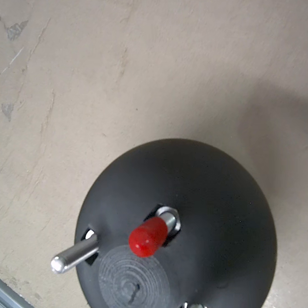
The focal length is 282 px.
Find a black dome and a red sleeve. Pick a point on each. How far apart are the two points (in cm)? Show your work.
Black dome: pixel (222, 207), depth ≈ 12.7 cm
Red sleeve: pixel (147, 235), depth ≈ 9.9 cm
Offset in the image plane ≈ 3.3 cm
Depth offset = 12.7 - 9.9 = 2.8 cm
Straight-line distance = sqrt(offset in the image plane^2 + depth offset^2) = sqrt(3.3^2 + 2.8^2) = 4.3 cm
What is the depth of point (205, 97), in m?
0.216
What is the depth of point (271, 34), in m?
0.194
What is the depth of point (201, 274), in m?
0.120
